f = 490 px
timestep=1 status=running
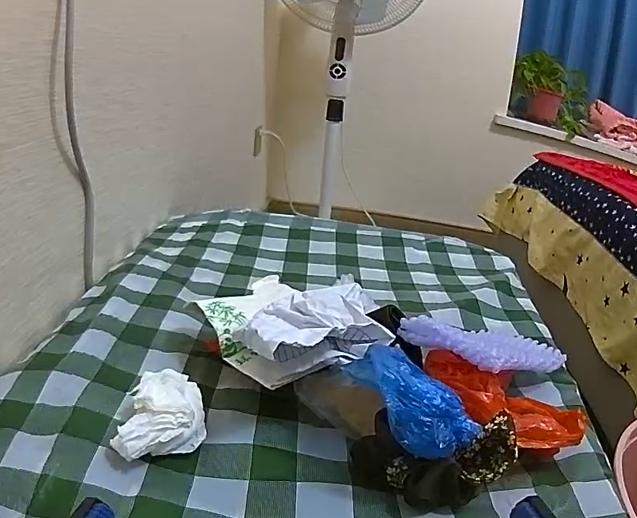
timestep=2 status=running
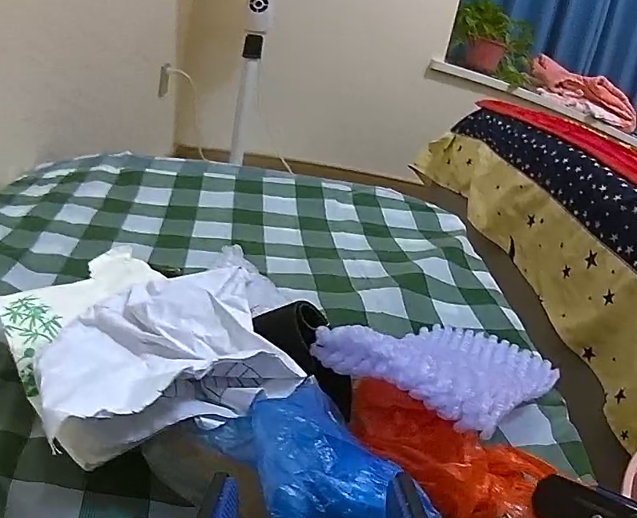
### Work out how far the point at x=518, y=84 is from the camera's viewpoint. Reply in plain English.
It's about 155.4 cm away.

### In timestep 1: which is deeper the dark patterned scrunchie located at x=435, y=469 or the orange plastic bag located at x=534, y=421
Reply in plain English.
The more distant is the orange plastic bag.

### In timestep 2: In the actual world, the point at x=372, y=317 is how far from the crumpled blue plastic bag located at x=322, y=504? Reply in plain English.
I'd say 20.5 cm.

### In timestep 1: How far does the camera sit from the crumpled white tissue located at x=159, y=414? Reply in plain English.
26.4 cm or so.

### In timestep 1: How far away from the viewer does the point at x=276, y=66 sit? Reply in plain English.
I'd estimate 156.3 cm.

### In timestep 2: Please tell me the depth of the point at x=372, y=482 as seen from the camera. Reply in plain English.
Maybe 12.4 cm.

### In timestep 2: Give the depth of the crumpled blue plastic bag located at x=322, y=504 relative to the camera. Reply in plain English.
Looks like 11.1 cm.

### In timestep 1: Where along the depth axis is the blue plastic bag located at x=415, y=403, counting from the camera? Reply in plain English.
24.4 cm from the camera.

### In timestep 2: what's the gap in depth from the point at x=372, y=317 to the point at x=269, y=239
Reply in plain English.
It's 10.1 cm farther away.

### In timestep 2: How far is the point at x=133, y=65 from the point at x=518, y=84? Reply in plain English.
About 125.9 cm, straight-line.

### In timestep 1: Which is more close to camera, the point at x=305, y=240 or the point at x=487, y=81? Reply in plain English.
Should be the point at x=305, y=240.

